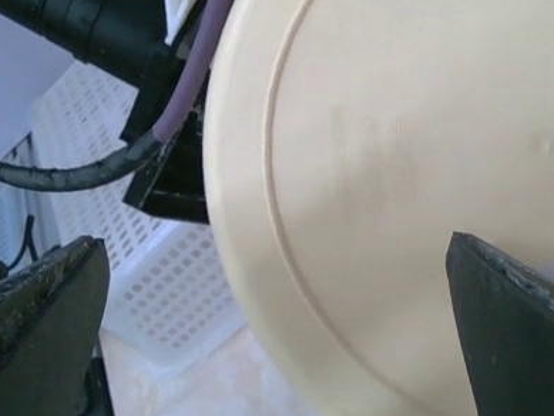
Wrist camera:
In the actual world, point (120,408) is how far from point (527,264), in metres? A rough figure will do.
The distance is about 0.49 m.
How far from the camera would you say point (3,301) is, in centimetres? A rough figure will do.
It's 10 cm away.
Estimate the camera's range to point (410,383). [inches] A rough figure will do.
Depth: 6 in.
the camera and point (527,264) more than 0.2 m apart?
no
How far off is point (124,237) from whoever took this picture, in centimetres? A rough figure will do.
Point (124,237) sits about 49 cm away.
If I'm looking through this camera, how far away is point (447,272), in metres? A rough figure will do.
Looks like 0.15 m.
